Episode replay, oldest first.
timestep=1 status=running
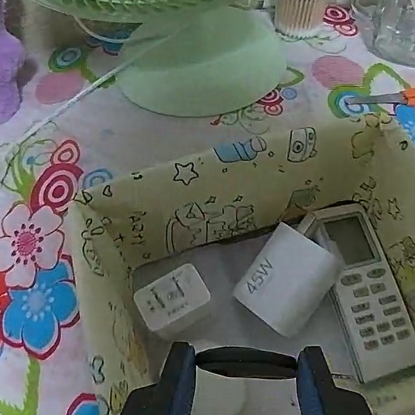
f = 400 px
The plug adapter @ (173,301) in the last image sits 22.0cm from the camera.
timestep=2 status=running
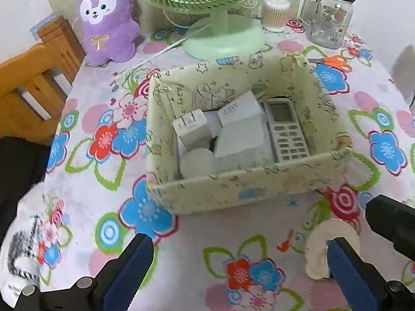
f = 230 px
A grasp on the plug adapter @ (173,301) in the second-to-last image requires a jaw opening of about 4.0cm.
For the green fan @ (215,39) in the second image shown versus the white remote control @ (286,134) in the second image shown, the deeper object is the green fan.
